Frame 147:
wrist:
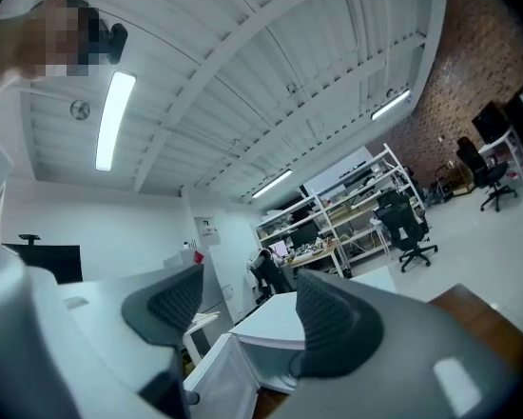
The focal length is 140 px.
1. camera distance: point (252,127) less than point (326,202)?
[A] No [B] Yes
[B] Yes
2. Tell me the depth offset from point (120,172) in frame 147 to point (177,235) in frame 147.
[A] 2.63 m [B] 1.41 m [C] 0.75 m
[C] 0.75 m
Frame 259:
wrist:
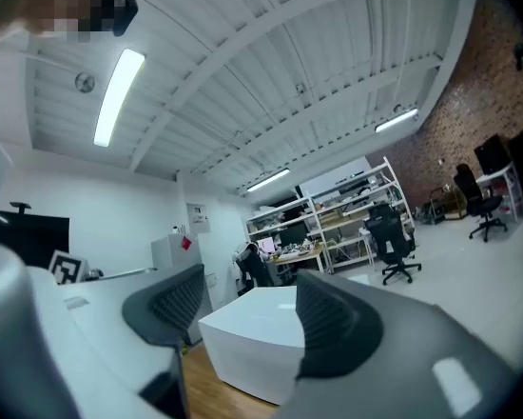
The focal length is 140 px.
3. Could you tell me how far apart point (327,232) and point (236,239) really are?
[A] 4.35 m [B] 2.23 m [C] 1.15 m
[B] 2.23 m
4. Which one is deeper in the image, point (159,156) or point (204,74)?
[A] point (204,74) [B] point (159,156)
[B] point (159,156)
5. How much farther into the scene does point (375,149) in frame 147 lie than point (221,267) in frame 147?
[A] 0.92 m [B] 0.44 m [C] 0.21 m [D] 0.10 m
[B] 0.44 m
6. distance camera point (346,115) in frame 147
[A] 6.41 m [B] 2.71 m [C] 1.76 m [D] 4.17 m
[B] 2.71 m
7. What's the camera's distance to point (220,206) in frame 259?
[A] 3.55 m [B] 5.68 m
[A] 3.55 m
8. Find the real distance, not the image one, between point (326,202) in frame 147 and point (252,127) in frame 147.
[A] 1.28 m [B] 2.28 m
[B] 2.28 m
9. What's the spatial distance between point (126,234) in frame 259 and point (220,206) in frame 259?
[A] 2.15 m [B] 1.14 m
[A] 2.15 m
